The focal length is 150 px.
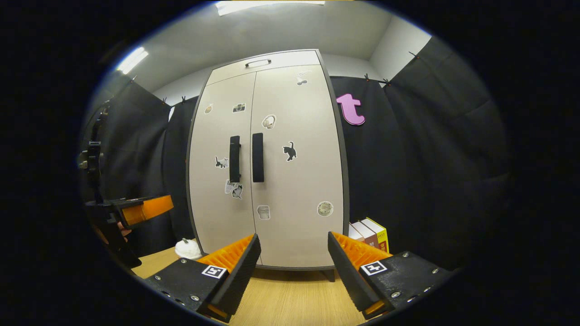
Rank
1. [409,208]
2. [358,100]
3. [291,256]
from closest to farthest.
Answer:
[291,256]
[409,208]
[358,100]

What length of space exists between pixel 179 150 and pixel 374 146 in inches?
53.78

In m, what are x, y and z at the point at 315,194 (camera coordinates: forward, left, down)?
(0.373, -0.067, 0.084)

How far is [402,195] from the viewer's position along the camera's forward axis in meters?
0.750

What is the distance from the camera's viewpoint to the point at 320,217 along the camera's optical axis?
0.365 m

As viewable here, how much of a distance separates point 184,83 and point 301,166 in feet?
6.350

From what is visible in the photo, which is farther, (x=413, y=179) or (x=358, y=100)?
(x=358, y=100)

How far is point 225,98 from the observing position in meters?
0.446

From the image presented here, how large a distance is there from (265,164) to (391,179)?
840 millimetres

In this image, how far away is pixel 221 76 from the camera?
18.91 inches

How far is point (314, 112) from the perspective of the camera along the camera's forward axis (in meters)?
0.400

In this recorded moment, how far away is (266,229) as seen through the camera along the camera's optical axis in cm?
37.6

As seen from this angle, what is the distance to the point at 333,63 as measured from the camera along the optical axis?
1348 mm

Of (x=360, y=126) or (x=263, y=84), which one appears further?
(x=360, y=126)

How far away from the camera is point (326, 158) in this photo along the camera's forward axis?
0.381 metres

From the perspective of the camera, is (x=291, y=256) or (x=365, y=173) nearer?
(x=291, y=256)

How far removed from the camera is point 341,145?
38.4cm

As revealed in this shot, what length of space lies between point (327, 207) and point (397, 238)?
0.875 metres

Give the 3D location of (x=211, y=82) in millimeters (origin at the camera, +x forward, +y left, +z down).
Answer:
(480, 360, -439)

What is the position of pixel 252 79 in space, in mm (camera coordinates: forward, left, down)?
(448, 148, -384)

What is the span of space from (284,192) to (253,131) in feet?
0.726

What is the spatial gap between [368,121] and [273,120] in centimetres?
78.0

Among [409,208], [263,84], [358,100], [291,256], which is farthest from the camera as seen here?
[358,100]
